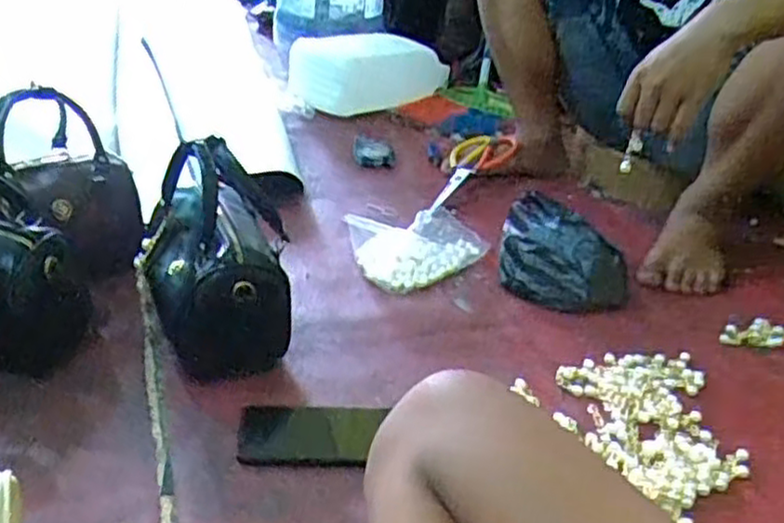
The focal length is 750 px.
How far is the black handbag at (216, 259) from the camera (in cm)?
82.9
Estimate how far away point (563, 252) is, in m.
0.982
